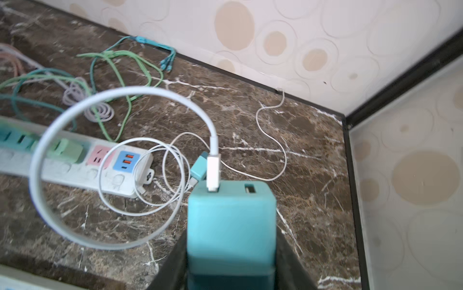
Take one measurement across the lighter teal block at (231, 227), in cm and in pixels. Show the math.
True size: about 3.8 cm
Edge pixels: (187, 227), (276, 228)
Size in pixels = sqrt((276 - 187)^2 + (228 - 227)^2) = 89 px
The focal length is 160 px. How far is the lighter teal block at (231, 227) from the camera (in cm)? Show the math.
Distance from the camera = focal length * true size / size in pixels = 160 * 3.8 / 89 = 6.8 cm
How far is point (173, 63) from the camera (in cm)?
44.5
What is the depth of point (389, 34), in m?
0.340
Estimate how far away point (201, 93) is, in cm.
42.0
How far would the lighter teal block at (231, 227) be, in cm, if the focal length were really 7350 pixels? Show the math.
Distance from the camera = focal length * true size / size in pixels = 7350 * 3.8 / 89 = 313.8 cm
